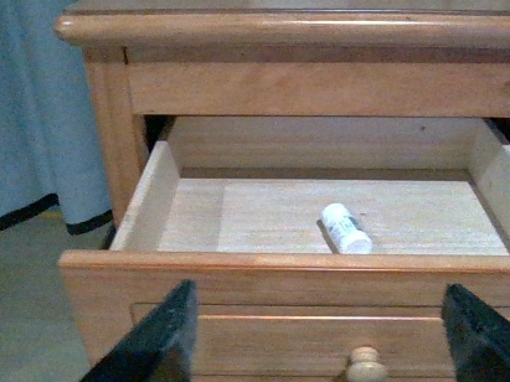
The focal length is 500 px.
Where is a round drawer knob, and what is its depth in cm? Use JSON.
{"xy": [365, 372], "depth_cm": 31.5}
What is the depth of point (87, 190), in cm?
88.8
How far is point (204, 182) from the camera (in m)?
0.523
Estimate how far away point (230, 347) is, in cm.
32.1
